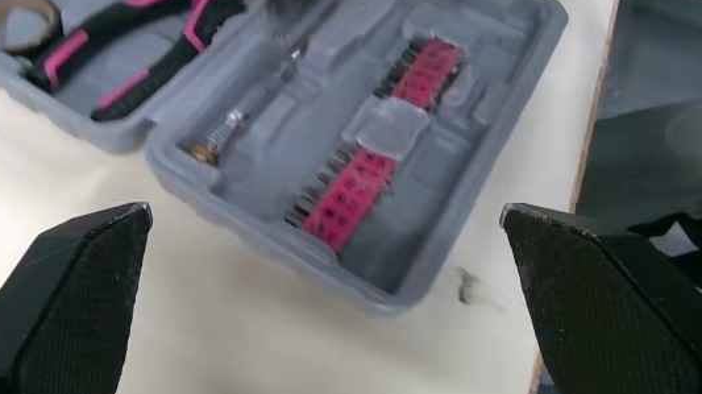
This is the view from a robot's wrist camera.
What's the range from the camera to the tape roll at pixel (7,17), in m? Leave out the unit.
0.247
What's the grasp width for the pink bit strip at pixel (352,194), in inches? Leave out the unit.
0.6
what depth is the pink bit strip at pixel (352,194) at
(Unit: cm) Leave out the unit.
19.9
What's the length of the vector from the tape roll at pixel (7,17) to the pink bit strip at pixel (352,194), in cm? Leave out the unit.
18.5
